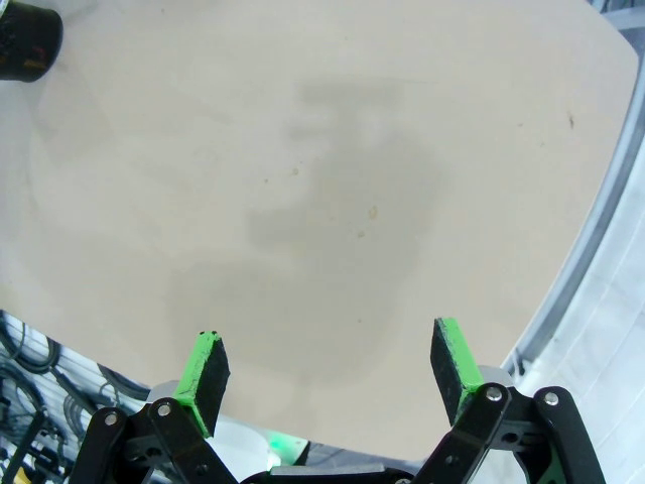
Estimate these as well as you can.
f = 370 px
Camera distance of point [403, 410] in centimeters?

41.2 centimetres.

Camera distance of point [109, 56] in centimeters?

26.0 centimetres.

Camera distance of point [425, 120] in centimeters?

29.6 centimetres.

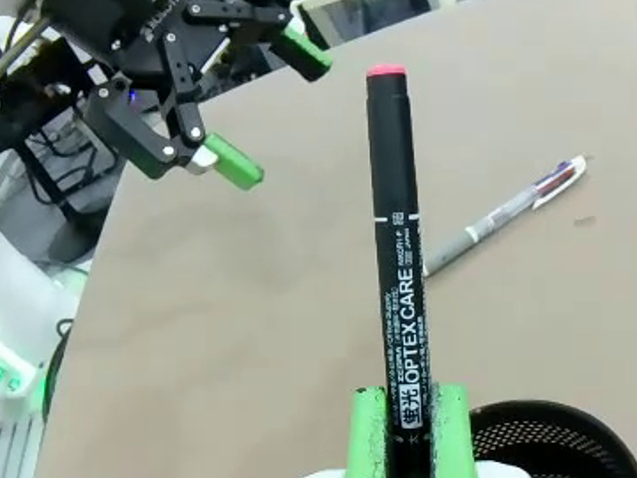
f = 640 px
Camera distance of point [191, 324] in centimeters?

44.6 centimetres.

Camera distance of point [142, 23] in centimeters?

32.2 centimetres.

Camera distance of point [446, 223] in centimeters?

40.8 centimetres.

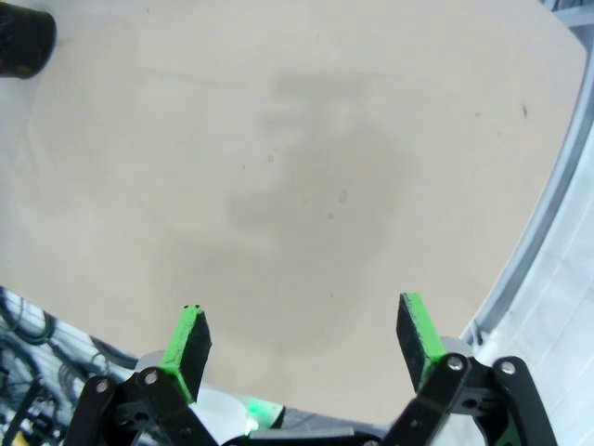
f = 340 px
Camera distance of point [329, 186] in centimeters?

31.9 centimetres.

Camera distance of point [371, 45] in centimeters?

27.4 centimetres.

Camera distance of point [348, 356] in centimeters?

39.5 centimetres.

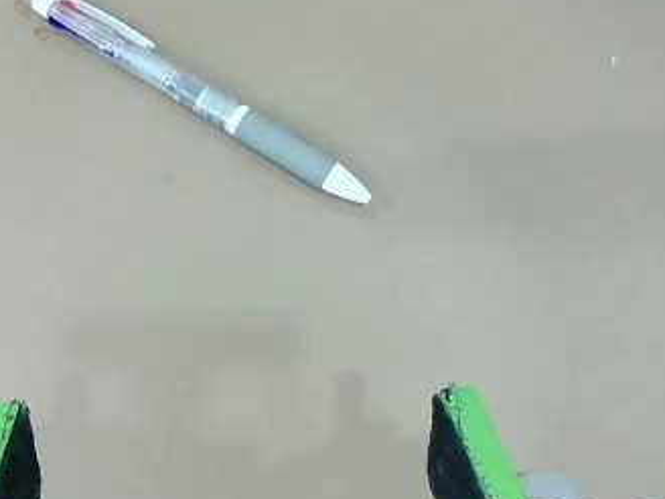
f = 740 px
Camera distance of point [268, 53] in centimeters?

25.0 centimetres.

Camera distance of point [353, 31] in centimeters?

25.2 centimetres.

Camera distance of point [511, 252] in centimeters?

24.9 centimetres.

